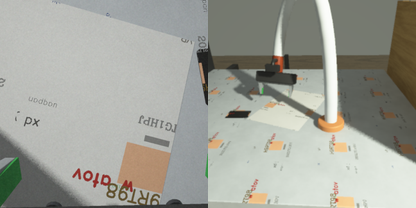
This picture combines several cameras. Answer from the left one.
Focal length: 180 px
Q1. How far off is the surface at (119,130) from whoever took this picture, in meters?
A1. The estimated depth of the surface at (119,130) from the camera is 0.157 m.

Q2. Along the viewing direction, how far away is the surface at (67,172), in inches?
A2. The camera sees the surface at (67,172) at a depth of 6.0 in.

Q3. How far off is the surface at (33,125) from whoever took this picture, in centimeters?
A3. The surface at (33,125) is at a depth of 15.5 cm.

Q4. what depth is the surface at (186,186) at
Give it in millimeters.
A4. In camera coordinates, the surface at (186,186) has a depth of 155 mm.

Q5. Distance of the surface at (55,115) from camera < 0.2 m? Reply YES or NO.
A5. YES.

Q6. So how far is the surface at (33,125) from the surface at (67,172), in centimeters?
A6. The 3D distance between the surface at (33,125) and the surface at (67,172) comes to 4.9 cm.

